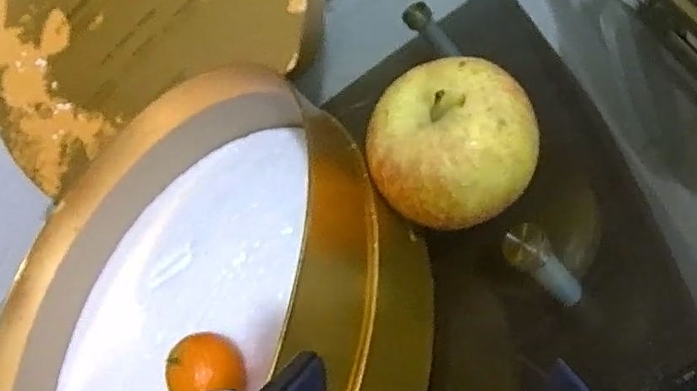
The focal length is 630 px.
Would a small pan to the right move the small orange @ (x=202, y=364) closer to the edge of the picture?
yes
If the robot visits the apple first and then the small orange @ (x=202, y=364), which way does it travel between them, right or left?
left
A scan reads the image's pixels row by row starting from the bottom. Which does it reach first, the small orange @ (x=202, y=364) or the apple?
the small orange
